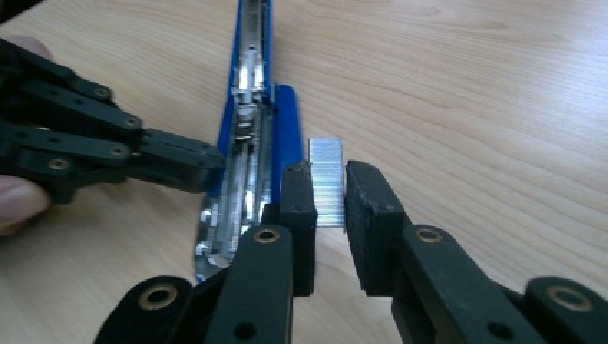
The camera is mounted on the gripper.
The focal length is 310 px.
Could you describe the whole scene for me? An open blue stapler with a shiny metal channel lies on a light wood-grain surface. Black gripper jaws in the foreground hold a strip of staples just to the right of it. On the left, another black gripper reaches toward the stapler, with part of a person's fingers visible behind it.
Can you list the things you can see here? I can see an open blue stapler, a strip of staples, black gripper fingers, part of a person's hand and a wooden surface.
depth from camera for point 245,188 The depth is 15.1 centimetres.
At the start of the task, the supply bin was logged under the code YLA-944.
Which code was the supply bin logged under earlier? The supply bin was logged under the code YLA-944.
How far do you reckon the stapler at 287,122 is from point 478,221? ~11.6 centimetres
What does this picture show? Black gripper jaws hold a strip of silver staples beside an open blue stapler on a light wooden surface.
